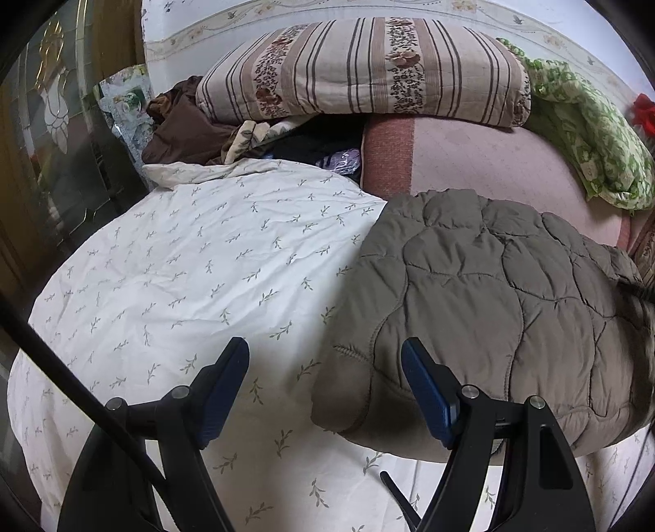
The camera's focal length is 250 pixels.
[INFO] camera-to-point (295, 118) distance: 49.3 cm.
[INFO] point (272, 325) distance from point (493, 267): 21.8 cm.
[INFO] camera depth of point (323, 126): 52.3 cm.
[INFO] estimated depth of point (117, 291): 28.4 cm.
[INFO] point (265, 231) depth estimate: 37.9 cm.
[INFO] farther from lens, point (441, 182) or point (272, 325): Point (441, 182).
[INFO] camera range to point (493, 267): 17.4 cm.
